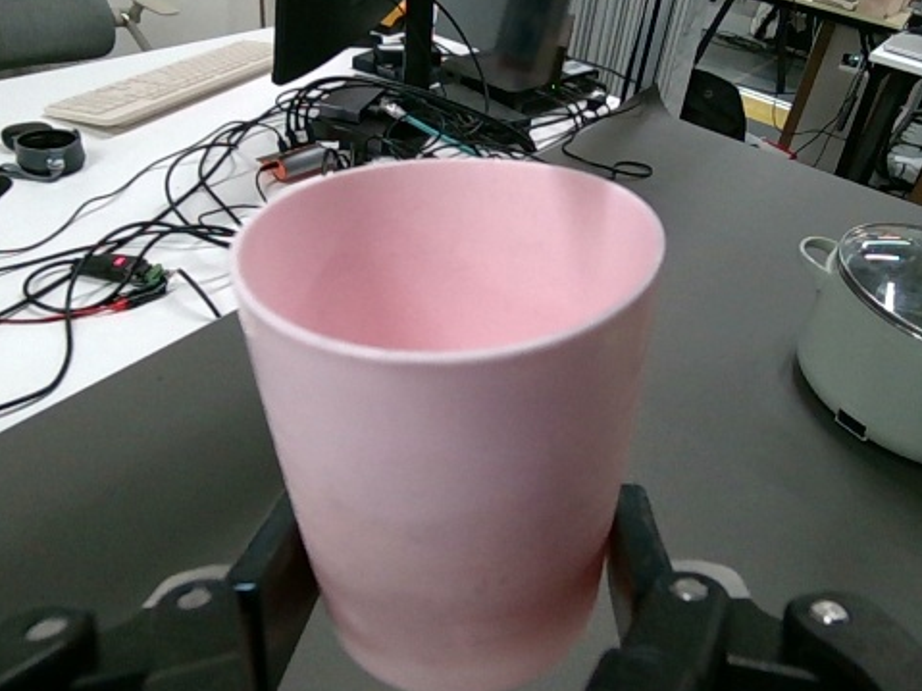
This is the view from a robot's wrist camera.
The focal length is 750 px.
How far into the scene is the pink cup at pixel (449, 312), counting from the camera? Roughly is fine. 6 inches
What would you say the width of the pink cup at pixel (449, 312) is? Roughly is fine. 2 inches
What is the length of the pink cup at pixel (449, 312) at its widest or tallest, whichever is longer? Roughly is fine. 4 inches
